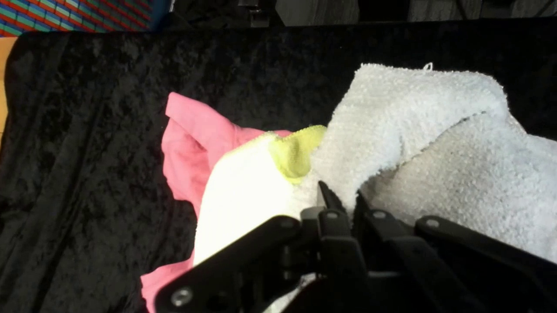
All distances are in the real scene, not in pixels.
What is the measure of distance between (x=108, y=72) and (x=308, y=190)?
13.64 inches

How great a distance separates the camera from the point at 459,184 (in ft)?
0.46

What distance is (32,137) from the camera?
0.43 meters

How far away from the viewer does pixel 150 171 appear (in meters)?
0.36

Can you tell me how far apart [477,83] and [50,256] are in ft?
1.59

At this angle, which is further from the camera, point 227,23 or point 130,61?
point 227,23

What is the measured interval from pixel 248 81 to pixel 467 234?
261 millimetres

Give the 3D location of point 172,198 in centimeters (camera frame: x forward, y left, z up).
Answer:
(34.8, 11.6, -4.4)

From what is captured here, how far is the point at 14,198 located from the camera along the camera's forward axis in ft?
1.43

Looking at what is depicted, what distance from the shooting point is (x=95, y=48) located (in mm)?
409

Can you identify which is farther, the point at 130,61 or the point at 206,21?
the point at 206,21

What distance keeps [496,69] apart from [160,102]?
1.081 ft

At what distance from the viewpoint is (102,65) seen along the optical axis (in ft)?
1.32

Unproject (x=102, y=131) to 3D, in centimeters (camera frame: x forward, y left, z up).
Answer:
(39.3, 21.8, 3.3)

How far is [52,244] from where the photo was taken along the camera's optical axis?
0.40m

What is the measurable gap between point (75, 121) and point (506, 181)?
0.45 meters

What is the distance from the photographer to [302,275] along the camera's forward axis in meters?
0.13

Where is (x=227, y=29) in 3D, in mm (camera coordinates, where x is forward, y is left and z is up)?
(345, 57, 140)

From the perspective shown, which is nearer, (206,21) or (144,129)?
(144,129)

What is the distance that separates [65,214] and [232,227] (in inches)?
10.81

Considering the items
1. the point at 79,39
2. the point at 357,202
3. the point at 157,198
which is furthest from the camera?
the point at 79,39

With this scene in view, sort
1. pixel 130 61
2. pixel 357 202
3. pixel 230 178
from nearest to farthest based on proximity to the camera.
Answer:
pixel 357 202
pixel 230 178
pixel 130 61

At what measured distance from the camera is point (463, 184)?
0.14 meters
